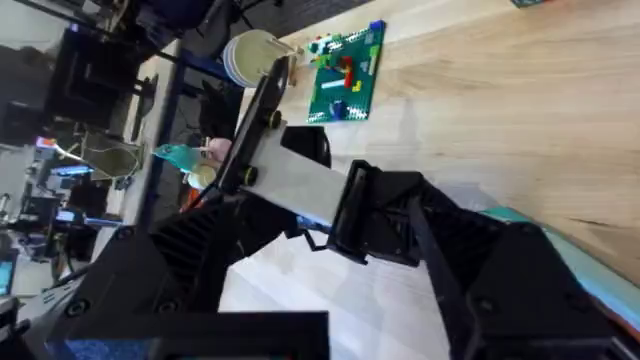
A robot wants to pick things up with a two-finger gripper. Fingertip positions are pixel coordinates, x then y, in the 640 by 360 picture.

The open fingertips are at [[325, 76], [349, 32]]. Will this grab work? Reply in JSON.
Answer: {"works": true}

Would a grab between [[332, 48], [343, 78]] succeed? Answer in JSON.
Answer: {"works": false, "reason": "finger_hits_object"}

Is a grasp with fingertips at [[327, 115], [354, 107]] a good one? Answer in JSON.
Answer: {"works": true}

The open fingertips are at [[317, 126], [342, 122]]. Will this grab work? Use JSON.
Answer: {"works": false, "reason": "slips"}

